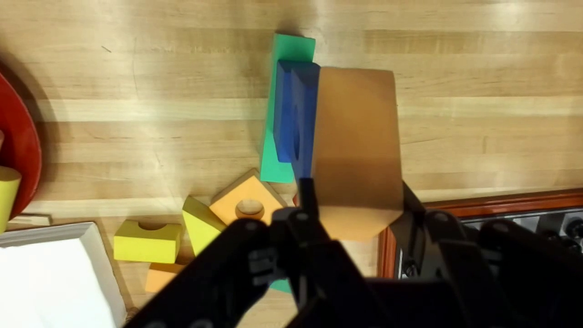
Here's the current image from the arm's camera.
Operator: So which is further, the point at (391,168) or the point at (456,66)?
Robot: The point at (456,66).
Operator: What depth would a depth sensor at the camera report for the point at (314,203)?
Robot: 13.8cm.
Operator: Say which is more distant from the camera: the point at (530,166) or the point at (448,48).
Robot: The point at (530,166).
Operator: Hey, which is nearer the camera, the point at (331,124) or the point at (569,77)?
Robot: The point at (331,124).
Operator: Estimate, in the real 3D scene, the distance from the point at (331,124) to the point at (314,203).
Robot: 4.3cm.
